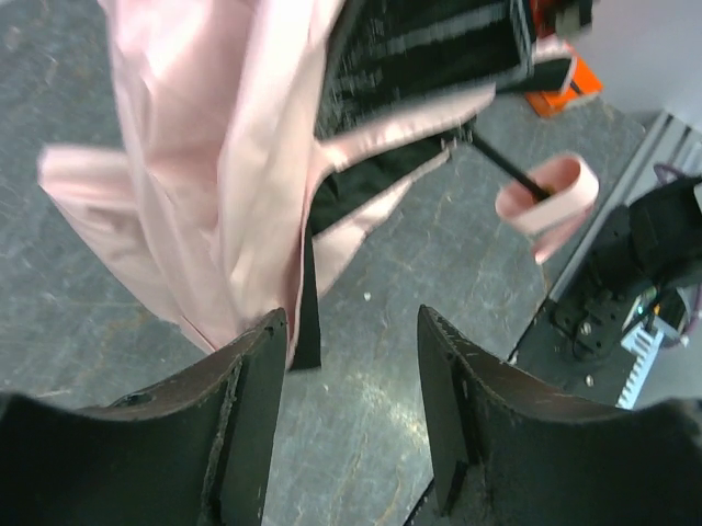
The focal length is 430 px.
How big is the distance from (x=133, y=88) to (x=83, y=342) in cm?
32.8

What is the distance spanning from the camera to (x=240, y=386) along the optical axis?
9.1cm

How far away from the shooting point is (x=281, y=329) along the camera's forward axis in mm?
137

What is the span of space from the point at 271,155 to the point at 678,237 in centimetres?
38.2

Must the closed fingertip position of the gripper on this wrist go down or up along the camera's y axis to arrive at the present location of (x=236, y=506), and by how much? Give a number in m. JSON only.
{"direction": "down", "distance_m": 0.030}

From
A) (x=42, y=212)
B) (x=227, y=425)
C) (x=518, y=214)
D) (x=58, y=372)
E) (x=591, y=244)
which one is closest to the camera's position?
(x=227, y=425)

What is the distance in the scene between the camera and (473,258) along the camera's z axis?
477mm

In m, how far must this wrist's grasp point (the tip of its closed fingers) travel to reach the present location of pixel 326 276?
0.057

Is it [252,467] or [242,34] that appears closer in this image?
[252,467]

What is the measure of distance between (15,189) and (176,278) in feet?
1.198

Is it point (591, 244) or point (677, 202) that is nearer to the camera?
point (677, 202)

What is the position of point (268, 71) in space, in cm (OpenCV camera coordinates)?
(-2.3, -4.9, 10.9)

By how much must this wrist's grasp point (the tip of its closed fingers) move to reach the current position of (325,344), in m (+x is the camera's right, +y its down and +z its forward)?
(-0.029, 0.058, 0.264)

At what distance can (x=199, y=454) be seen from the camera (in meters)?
0.067

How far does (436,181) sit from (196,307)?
38.2cm

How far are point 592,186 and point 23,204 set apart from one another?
1.609 feet

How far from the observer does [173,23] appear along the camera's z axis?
124 millimetres

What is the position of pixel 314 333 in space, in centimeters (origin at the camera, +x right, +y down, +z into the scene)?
(-1.7, 2.7, 16.7)

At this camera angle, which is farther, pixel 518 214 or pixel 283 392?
pixel 283 392

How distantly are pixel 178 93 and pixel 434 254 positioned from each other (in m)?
0.371

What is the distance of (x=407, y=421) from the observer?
39.9 centimetres

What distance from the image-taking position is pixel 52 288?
390 mm

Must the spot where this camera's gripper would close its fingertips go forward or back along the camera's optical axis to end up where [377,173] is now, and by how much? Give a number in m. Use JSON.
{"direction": "forward", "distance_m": 0.036}

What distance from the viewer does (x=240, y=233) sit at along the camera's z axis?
134 mm

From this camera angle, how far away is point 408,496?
37.5cm

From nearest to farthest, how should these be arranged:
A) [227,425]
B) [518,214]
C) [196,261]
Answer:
1. [227,425]
2. [196,261]
3. [518,214]

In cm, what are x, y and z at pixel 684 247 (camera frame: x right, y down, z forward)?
(27.5, -1.4, 35.6)
